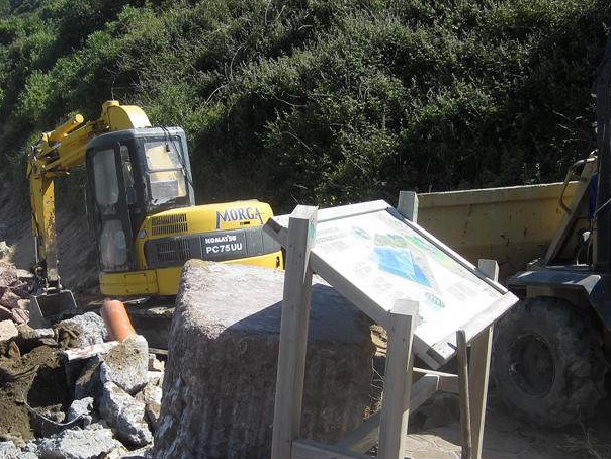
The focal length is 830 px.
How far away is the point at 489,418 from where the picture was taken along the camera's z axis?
241 inches

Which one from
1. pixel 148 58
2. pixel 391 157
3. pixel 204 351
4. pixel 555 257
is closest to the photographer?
pixel 204 351

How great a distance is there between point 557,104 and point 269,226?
7.89 m

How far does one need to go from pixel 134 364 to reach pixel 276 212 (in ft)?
20.8

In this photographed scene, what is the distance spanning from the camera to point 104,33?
2423 cm

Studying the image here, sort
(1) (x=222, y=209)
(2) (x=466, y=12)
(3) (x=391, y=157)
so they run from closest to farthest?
(1) (x=222, y=209) < (3) (x=391, y=157) < (2) (x=466, y=12)

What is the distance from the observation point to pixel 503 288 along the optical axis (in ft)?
13.6

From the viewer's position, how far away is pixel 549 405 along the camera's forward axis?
5.73m

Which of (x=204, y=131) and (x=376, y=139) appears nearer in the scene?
(x=376, y=139)

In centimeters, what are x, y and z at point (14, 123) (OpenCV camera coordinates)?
(-879, -321, 2458)

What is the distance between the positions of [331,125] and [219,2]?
943cm

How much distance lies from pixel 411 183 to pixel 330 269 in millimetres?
7902

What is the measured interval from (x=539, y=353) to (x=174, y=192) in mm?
5118

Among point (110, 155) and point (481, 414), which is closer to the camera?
point (481, 414)

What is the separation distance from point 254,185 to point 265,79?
2199 mm

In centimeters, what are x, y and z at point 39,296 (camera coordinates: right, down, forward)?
(-337, 85, 1022)

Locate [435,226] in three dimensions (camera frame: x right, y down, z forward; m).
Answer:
(1.12, -0.01, 7.34)

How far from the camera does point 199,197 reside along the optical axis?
48.5ft

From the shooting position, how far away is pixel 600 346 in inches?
226

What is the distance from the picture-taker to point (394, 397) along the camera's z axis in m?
3.19

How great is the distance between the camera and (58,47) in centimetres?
2855

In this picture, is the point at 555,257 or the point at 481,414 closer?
the point at 481,414

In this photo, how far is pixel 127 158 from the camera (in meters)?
9.41
